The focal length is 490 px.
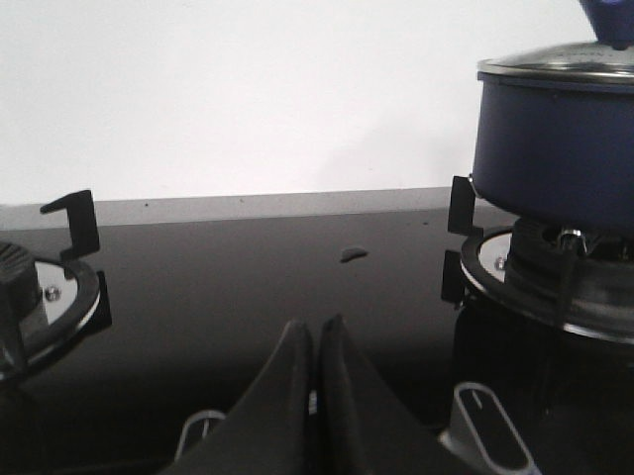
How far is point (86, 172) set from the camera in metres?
0.550

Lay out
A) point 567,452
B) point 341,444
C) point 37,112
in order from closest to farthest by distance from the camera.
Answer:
point 341,444 < point 567,452 < point 37,112

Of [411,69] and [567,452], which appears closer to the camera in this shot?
[567,452]

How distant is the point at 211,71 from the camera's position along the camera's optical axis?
529mm

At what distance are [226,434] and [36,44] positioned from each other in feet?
1.814

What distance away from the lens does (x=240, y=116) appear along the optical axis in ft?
1.797

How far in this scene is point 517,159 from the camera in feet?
0.999

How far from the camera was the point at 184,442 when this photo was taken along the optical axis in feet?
0.548

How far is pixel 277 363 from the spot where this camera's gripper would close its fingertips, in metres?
0.027

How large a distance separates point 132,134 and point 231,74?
12.8cm

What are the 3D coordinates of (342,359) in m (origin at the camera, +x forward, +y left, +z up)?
(0.092, -0.005, -0.027)

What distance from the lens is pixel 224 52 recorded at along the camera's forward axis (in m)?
0.524

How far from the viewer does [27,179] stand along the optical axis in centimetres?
54.3

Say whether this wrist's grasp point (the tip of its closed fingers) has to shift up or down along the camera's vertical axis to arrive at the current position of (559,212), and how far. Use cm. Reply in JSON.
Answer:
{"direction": "up", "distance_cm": 3.6}

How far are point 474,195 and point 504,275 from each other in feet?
0.288

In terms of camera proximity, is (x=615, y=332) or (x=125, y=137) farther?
(x=125, y=137)

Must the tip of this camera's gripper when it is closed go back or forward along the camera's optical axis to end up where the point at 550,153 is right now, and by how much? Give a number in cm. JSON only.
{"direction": "forward", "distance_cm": 17.0}

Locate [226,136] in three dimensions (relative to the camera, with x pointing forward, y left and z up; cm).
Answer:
(55.3, 10.3, 9.3)

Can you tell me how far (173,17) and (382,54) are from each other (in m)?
0.226

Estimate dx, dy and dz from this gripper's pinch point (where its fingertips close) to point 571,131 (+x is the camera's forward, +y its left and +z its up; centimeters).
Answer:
(15.8, -14.2, 8.1)

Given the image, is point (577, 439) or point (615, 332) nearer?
point (577, 439)

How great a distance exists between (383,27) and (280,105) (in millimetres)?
140

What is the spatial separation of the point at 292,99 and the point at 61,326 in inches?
13.32

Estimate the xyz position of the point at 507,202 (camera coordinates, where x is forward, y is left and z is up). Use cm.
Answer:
(31.8, -12.3, 1.0)

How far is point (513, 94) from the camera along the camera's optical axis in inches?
11.77

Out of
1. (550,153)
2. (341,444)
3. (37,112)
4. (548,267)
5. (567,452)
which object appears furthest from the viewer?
(37,112)

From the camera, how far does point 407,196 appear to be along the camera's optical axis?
572mm
